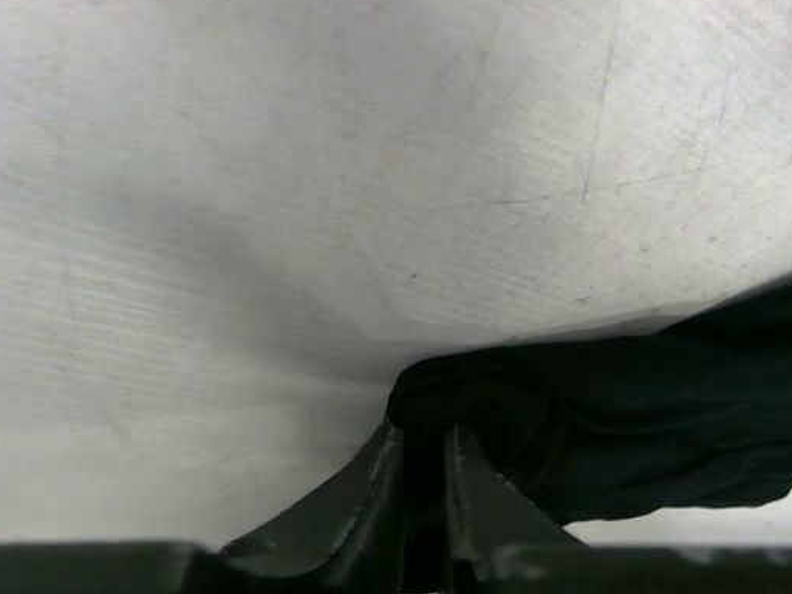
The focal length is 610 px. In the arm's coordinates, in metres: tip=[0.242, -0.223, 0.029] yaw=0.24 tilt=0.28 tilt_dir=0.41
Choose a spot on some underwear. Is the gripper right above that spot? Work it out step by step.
Underwear: pixel (686, 402)
Going straight down, the gripper lands at: (422, 399)
Offset right in the image ≈ 0.077 m
Offset up in the image ≈ -0.019 m
Image right, in the arm's axes = (cos(yaw), sin(yaw)) = (cos(0.24), sin(0.24)) = (0.971, 0.238)
Image up, in the arm's axes = (-sin(yaw), cos(yaw)) = (-0.238, 0.971)
Move = offset right * image right + offset up * image up = 0.077 * (0.971, 0.238) + (-0.019) * (-0.238, 0.971) = (0.079, 0.000) m
Goal = tip + move = (0.242, -0.223) + (0.079, 0.000) = (0.321, -0.223) m
Length of the move = sqrt(0.079^2 + 0.000^2) = 0.079 m
Lined up (within 0.02 m)? 0.079 >= 0.02, so no
